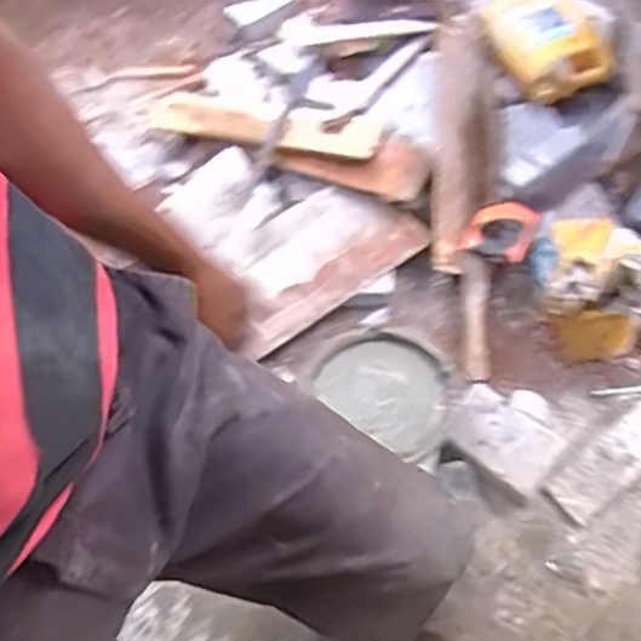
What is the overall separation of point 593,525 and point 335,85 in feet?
4.013

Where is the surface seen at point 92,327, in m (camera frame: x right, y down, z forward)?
(-0.128, 0.001, 0.474)

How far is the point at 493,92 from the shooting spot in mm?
1741

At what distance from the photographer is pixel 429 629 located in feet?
4.332

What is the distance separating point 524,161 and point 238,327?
1.140 m

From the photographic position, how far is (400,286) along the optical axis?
160.4 centimetres

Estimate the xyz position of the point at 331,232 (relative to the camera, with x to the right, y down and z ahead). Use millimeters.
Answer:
(34, -198, 1656)

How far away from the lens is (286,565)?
0.682 metres

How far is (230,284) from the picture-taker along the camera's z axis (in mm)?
727

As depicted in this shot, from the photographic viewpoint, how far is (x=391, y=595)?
2.489 feet

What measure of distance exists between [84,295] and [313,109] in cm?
135.1

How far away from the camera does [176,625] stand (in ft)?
4.497

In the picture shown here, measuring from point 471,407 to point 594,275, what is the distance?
335mm

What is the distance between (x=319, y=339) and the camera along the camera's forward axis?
62.52 inches

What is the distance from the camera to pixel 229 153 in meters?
1.761

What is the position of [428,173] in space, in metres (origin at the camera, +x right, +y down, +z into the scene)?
(0.252, -0.338, 1.681)

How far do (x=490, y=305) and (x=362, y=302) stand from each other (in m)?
0.270
